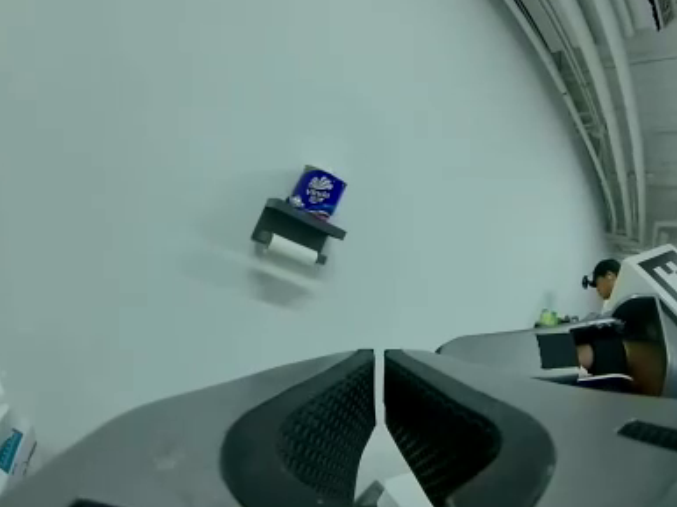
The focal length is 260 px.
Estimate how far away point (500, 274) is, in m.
1.188
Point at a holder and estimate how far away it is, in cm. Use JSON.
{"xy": [299, 232], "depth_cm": 61.4}
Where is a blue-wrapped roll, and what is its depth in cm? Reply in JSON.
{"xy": [320, 192], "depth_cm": 53.6}
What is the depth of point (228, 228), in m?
0.523
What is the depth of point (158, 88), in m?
0.413
